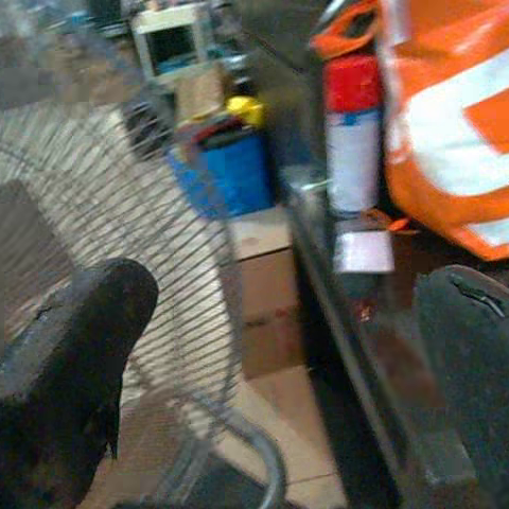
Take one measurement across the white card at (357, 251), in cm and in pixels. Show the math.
True span ≈ 6.3 cm
Edge pixels: (336, 251), (391, 251)
Span in pixels = 391 − 336 = 55 px
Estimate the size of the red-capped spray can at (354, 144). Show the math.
True span ≈ 18.7 cm
Edge pixels: (351, 56), (357, 211)
Span in pixels = √((357 − 351)² + (211 − 56)²) = 155 px
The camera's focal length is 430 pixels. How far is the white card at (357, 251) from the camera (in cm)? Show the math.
Distance from the camera = focal length × true span ÷ span in pixels = 430 × 6.3 ÷ 55 = 49.3 cm
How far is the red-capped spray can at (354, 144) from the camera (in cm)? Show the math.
Distance from the camera = focal length × true span ÷ span in pixels = 430 × 18.7 ÷ 155 = 51.9 cm
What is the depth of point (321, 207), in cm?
61.9
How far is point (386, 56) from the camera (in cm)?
44.7
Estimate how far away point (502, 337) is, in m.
0.071
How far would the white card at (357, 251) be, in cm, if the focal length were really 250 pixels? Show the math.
Distance from the camera = focal length × true span ÷ span in pixels = 250 × 6.3 ÷ 55 = 28.6 cm
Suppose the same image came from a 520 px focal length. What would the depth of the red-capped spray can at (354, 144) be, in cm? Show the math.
Distance from the camera = focal length × true span ÷ span in pixels = 520 × 18.7 ÷ 155 = 62.7 cm
